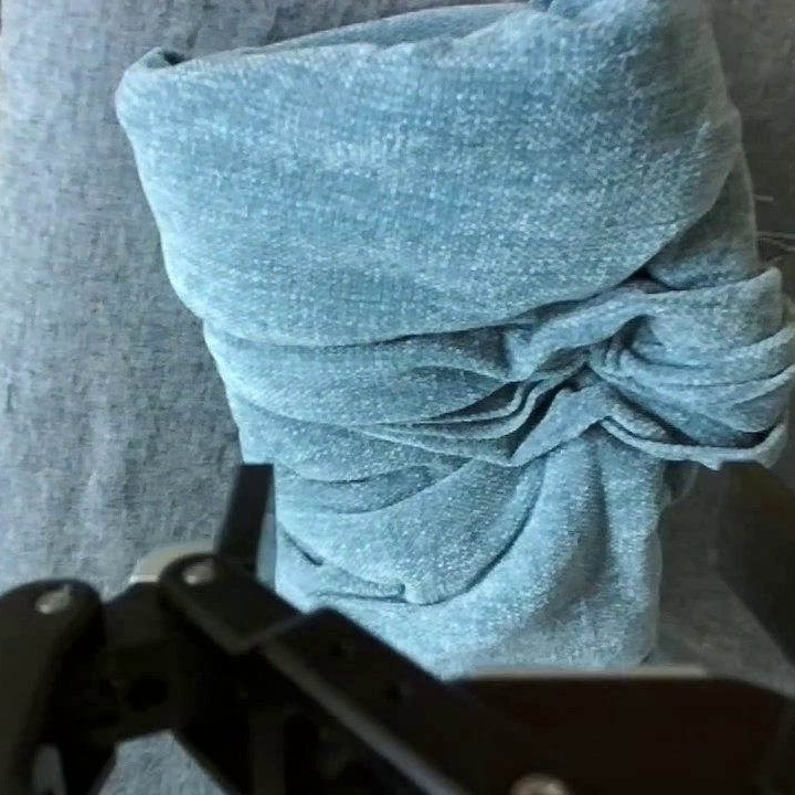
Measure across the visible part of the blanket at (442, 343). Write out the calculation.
Physical span ≈ 25.3 cm
Edges: (229, 407), (757, 250)
Apparent span = √((757 − 229)² + (407 − 250)²) = 551 px
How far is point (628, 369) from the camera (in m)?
0.38
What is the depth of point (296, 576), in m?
0.49
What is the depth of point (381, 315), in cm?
37.2
